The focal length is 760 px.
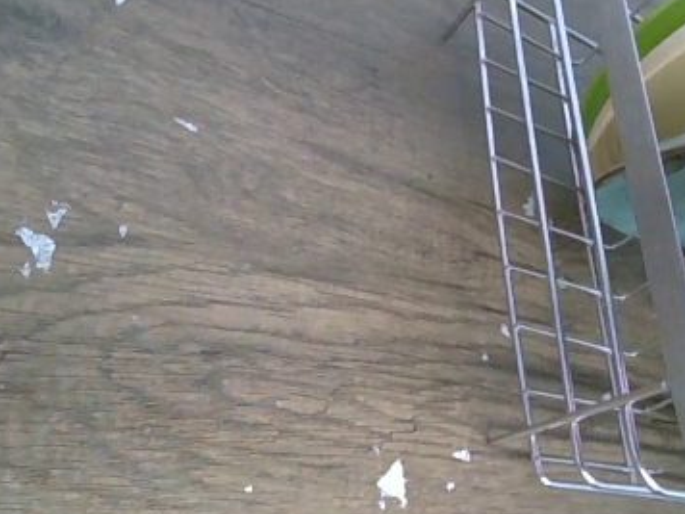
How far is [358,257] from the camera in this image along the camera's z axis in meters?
0.338

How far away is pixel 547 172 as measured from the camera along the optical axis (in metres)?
0.456

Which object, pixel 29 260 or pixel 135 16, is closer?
pixel 29 260

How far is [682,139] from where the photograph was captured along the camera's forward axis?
33.3 centimetres

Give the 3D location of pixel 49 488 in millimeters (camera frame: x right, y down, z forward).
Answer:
(-90, 71, 219)

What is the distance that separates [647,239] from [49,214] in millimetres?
211

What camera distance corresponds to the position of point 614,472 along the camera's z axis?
0.385m

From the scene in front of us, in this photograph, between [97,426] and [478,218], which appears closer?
[97,426]

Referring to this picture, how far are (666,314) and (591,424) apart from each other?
141 millimetres

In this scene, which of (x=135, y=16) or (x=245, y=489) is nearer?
(x=245, y=489)

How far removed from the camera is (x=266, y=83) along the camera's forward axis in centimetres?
34.6

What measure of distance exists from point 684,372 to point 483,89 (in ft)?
0.702

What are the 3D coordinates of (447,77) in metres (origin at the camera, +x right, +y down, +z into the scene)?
(0.057, -0.097, 0.432)

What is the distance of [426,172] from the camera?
1.275 feet

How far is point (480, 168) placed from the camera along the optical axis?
16.45 inches

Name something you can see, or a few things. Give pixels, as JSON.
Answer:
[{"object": "rack", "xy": [580, 343]}]

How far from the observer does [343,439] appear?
0.961 feet

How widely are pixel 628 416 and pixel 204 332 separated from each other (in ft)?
0.514
